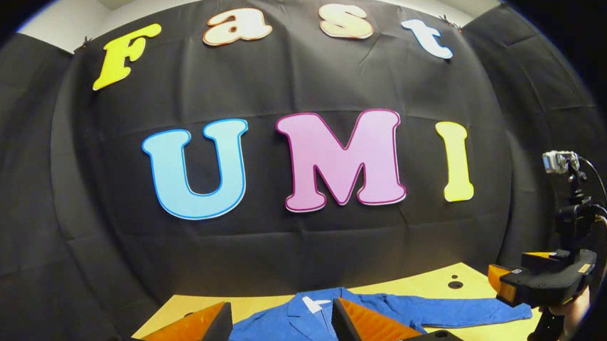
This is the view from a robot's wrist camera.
1. How far into the scene is point (161, 66), counting from the camera (m)? Roughly is fine.
Approx. 0.60 m
2. Quick one: point (318, 329) or point (298, 140), which is farther out from the camera?
Point (298, 140)
3. Checking: how far is point (177, 312) from my camera right now (m)? Roughly is fine.
Approx. 0.49 m
